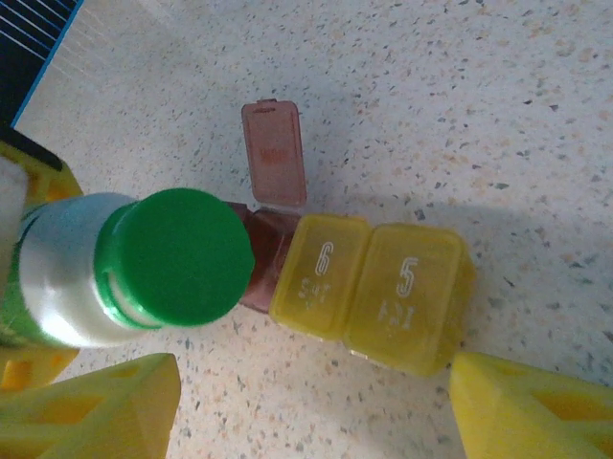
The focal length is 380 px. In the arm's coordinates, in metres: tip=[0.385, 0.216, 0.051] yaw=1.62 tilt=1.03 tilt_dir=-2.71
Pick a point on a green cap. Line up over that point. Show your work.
Green cap: at (173, 256)
Where the gripper would land: (378, 383)
Error right in the picture ≈ -0.027 m
Error up in the picture ≈ 0.028 m
Picture right, in the arm's axes = (cos(yaw), sin(yaw)) = (cos(1.62), sin(1.62)) = (-0.049, 0.999)
Picture up, in the arm's axes = (-sin(yaw), cos(yaw)) = (-0.999, -0.049)
Move = error right · picture right + error up · picture up = -0.027 · (-0.049, 0.999) + 0.028 · (-0.999, -0.049) = (-0.027, -0.028) m
Target = tip + move = (0.385, 0.216) + (-0.027, -0.028) = (0.358, 0.188) m
Distance to move = √((-0.027)² + (-0.028)²) = 0.039 m
Lined up already (within 0.02 m)? 0.039 ≥ 0.02, so no
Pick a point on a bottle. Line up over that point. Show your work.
Bottle: at (68, 277)
Where the gripper would land: (378, 383)
Error right in the picture ≈ -0.053 m
Error up in the picture ≈ 0.024 m
Picture right, in the arm's axes = (cos(yaw), sin(yaw)) = (cos(1.62), sin(1.62)) = (-0.049, 0.999)
Picture up, in the arm's axes = (-sin(yaw), cos(yaw)) = (-0.999, -0.049)
Move = error right · picture right + error up · picture up = -0.053 · (-0.049, 0.999) + 0.024 · (-0.999, -0.049) = (-0.021, -0.054) m
Target = tip + move = (0.385, 0.216) + (-0.021, -0.054) = (0.364, 0.162) m
Distance to move = √((-0.021)² + (-0.054)²) = 0.058 m
Lined up already (within 0.02 m)? 0.058 ≥ 0.02, so no
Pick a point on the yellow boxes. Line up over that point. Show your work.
Yellow boxes: at (378, 287)
Where the gripper would land: (378, 383)
Error right in the picture ≈ 0.013 m
Error up in the picture ≈ 0.024 m
Picture right, in the arm's axes = (cos(yaw), sin(yaw)) = (cos(1.62), sin(1.62)) = (-0.049, 0.999)
Picture up, in the arm's axes = (-sin(yaw), cos(yaw)) = (-0.999, -0.049)
Move = error right · picture right + error up · picture up = 0.013 · (-0.049, 0.999) + 0.024 · (-0.999, -0.049) = (-0.025, 0.012) m
Target = tip + move = (0.385, 0.216) + (-0.025, 0.012) = (0.360, 0.228) m
Distance to move = √((-0.025)² + 0.012²) = 0.028 m
Lined up already (within 0.02 m)? 0.028 ≥ 0.02, so no
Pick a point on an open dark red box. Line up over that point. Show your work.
Open dark red box: at (261, 259)
Where the gripper would land: (378, 383)
Error right in the picture ≈ -0.030 m
Error up in the picture ≈ 0.042 m
Picture right, in the arm's axes = (cos(yaw), sin(yaw)) = (cos(1.62), sin(1.62)) = (-0.049, 0.999)
Picture up, in the arm's axes = (-sin(yaw), cos(yaw)) = (-0.999, -0.049)
Move = error right · picture right + error up · picture up = -0.030 · (-0.049, 0.999) + 0.042 · (-0.999, -0.049) = (-0.040, -0.032) m
Target = tip + move = (0.385, 0.216) + (-0.040, -0.032) = (0.345, 0.184) m
Distance to move = √((-0.040)² + (-0.032)²) = 0.051 m
Lined up already (within 0.02 m)? 0.051 ≥ 0.02, so no
